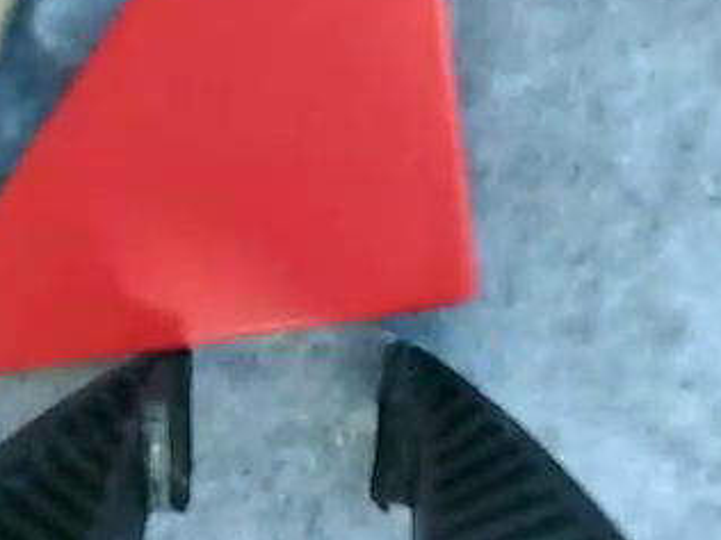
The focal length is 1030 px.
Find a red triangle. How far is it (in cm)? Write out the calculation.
Position in the image: (247, 162)
Endpoints: (129, 4), (468, 231)
Span in the image = sqrt((468 - 129)**2 + (231 - 4)**2) = 408 px
True span ~ 4.4 cm
Distance = focal length * true span / span in the image = 1030 * 4.4 / 408 = 11.1 cm
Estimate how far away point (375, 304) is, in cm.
11.5
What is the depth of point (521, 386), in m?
0.12
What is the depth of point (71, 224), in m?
0.11
